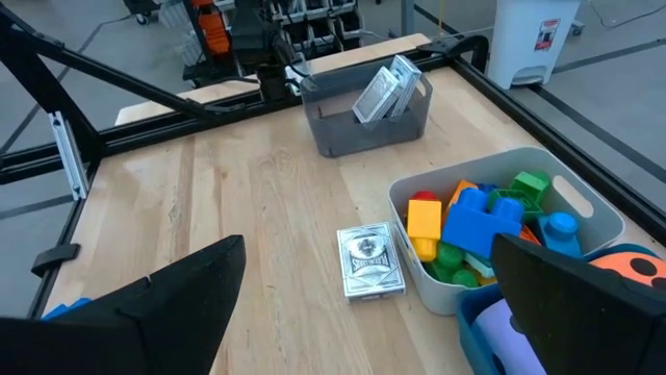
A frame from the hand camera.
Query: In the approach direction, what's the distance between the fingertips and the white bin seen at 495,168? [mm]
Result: 288 mm forward.
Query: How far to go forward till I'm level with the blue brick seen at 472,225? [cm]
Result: Approximately 18.8 cm.
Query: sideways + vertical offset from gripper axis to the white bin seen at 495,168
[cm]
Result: To line the gripper up with the white bin seen at 495,168 in its own frame, it should move 18.1 cm to the right and 6.1 cm down.
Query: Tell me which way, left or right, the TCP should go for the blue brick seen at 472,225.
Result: Pretty sure it's right.
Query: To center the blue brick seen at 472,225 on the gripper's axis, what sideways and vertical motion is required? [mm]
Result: Move 119 mm to the right and 86 mm down.
